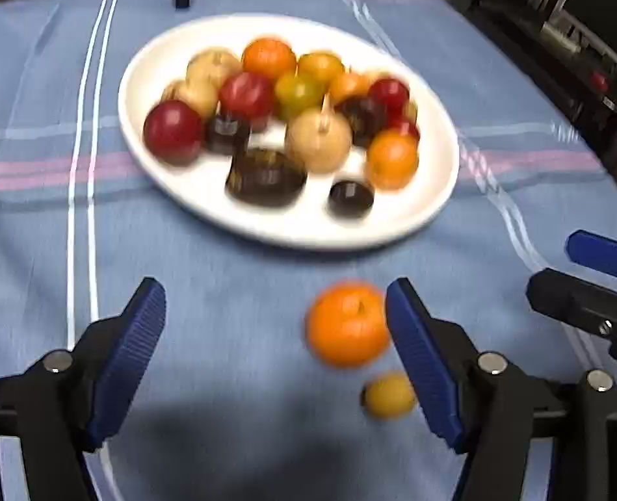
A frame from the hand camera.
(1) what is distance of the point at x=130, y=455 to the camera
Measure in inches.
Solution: 6.0 in.
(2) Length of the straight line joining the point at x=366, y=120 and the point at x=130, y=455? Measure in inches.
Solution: 9.9 in.
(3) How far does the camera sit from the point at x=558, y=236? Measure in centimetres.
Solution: 29.9 cm.
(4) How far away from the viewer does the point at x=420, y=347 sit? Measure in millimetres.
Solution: 96 mm.
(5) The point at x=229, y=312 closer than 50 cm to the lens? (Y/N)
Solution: Y.
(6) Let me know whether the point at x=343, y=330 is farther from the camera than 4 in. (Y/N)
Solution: Y.
